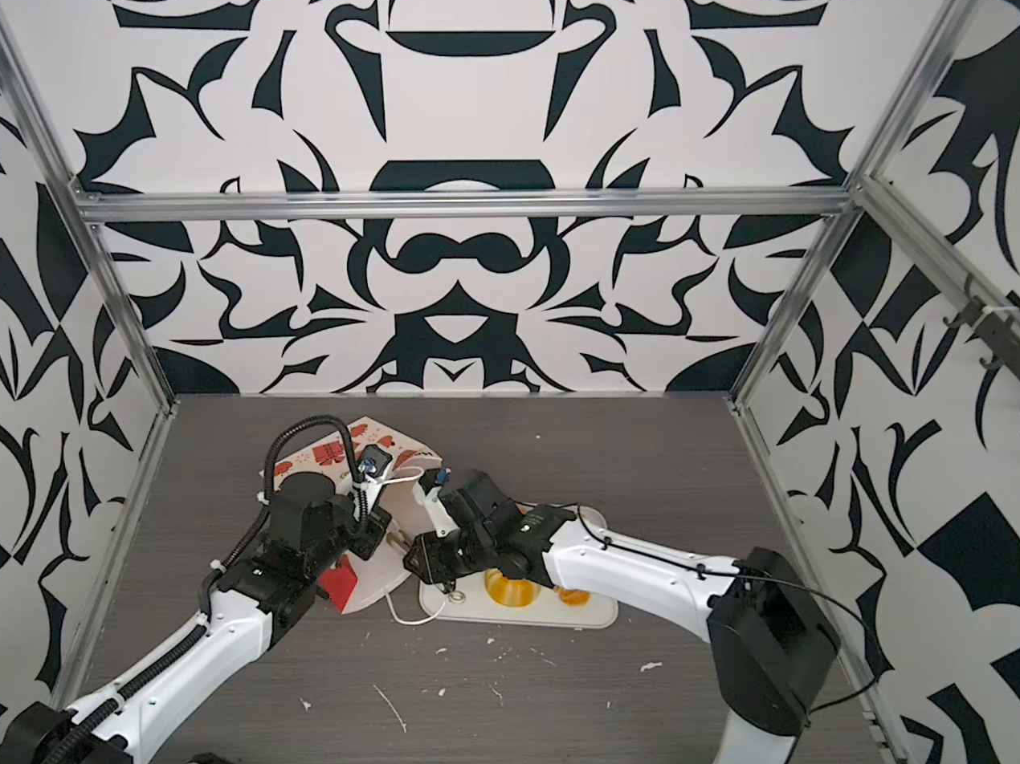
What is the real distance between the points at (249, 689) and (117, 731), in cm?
45.9
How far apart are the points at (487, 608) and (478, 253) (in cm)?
59.5
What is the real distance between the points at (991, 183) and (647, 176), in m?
0.41
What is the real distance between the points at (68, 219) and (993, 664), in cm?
140.0
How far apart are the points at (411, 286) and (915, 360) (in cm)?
76.4
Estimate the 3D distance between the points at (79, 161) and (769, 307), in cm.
118.5
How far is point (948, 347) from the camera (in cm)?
78.7
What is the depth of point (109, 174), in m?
0.92
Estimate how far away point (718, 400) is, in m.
1.25
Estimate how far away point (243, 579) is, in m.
0.60
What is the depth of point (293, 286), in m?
1.09
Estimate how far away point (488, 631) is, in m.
0.92
